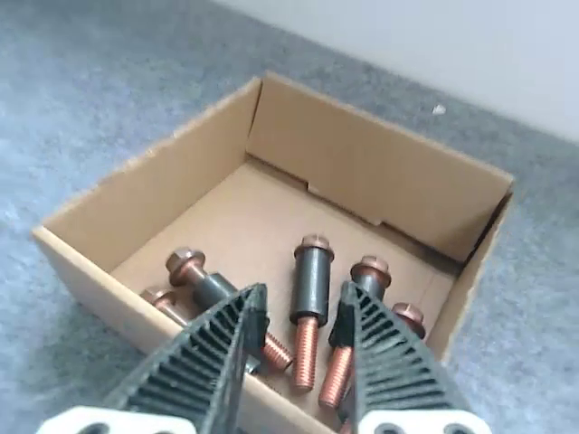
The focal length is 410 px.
Query: Quick one: depth of the cardboard box @ (363, 167) in millimetres?
Result: Measured from the camera, the cardboard box @ (363, 167) is 230 millimeters away.
Query: Judge whether the surface at (298, 225) lies more than 100 millimeters away from the camera. Yes or no?
Result: yes
Query: If I'm looking through this camera, how far away is the surface at (335, 347) in millimetres?
Result: The surface at (335, 347) appears at a camera distance of 184 millimeters.
Query: I need the actual distance from the surface at (361, 47) to the surface at (139, 113), not the on-screen one. Report lengths in millimetres.
Result: The segment joining the surface at (361, 47) and the surface at (139, 113) has a length of 206 millimeters.
Query: Which one is closer to the lens, the surface at (60, 407) or the surface at (361, 47), in this image?
Result: Of the surface at (60, 407) and the surface at (361, 47), the lower depth value goes to the surface at (60, 407).
